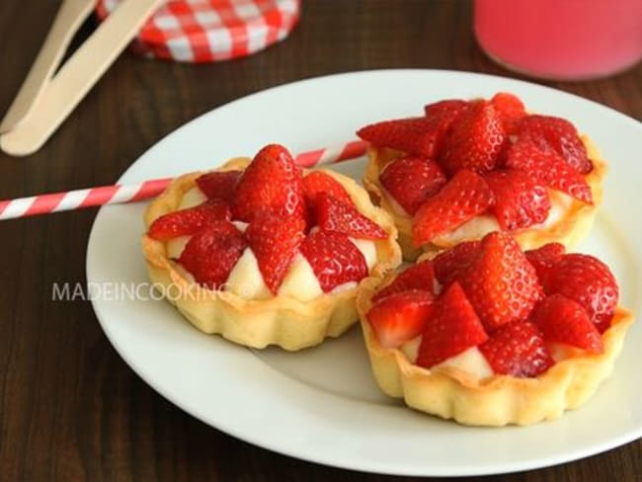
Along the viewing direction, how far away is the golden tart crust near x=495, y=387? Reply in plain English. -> Roughly 57.7 cm from the viewpoint.
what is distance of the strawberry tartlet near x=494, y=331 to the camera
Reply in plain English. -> The depth is 58.9 cm.
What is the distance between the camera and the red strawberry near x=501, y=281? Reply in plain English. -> It's 59.0 cm away.
